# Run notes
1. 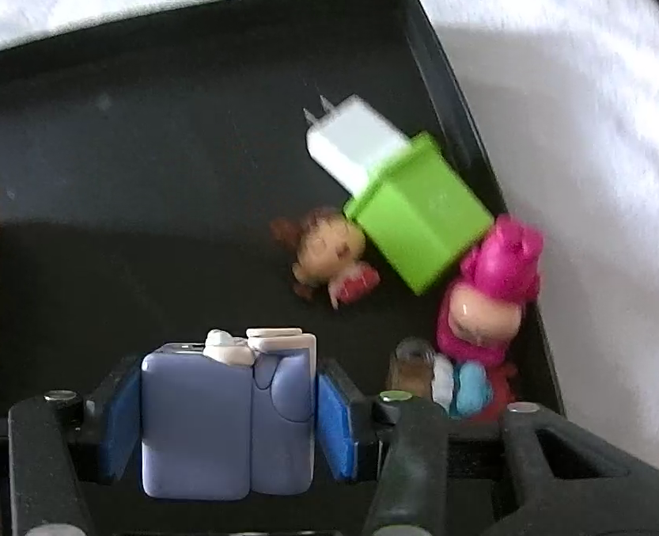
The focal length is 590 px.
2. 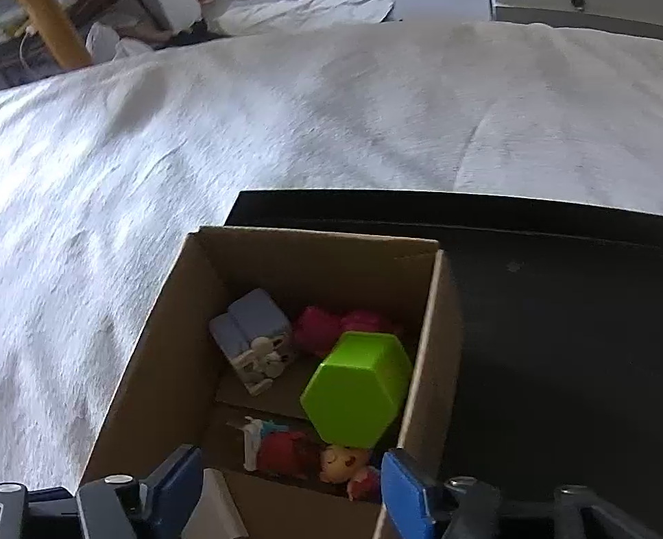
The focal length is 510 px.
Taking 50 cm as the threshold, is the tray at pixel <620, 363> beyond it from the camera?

no

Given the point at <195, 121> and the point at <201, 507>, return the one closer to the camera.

point at <201, 507>

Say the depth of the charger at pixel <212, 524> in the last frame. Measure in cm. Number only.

25.8

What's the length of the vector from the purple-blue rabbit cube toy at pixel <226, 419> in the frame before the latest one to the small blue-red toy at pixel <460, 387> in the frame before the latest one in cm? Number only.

14.1

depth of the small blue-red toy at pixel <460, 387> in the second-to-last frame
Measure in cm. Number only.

23.8

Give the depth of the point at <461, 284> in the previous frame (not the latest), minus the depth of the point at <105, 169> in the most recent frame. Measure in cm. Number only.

-33.7

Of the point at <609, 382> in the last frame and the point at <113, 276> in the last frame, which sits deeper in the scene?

point at <113, 276> in the last frame

